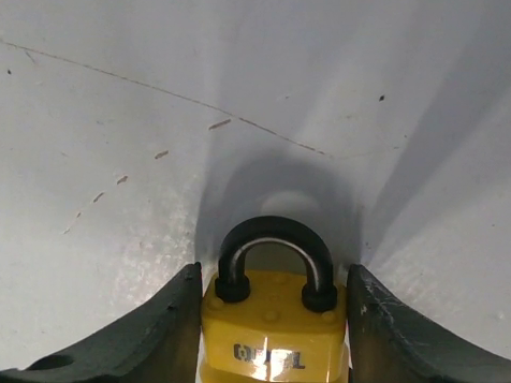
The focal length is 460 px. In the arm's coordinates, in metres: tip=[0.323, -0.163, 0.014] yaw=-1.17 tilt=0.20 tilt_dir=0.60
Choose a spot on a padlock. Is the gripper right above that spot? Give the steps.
Padlock: pixel (275, 363)
Where the gripper would land: (278, 277)
Offset right in the image ≈ 0.000 m
Offset up in the image ≈ -0.010 m
Image right, in the arm's axes = (cos(yaw), sin(yaw)) = (cos(-1.17), sin(-1.17)) = (0.390, -0.921)
Image up, in the arm's axes = (-sin(yaw), cos(yaw)) = (0.921, 0.390)
Move = offset right × image right + offset up × image up = 0.000 × (0.390, -0.921) + (-0.010) × (0.921, 0.390) = (-0.009, -0.004) m
New position = tip + move = (0.323, -0.163) + (-0.009, -0.004) = (0.314, -0.167) m
Distance to move = √((-0.009)² + (-0.004)²) = 0.010 m
Lined up (within 0.02 m)? 0.010 < 0.02, so yes
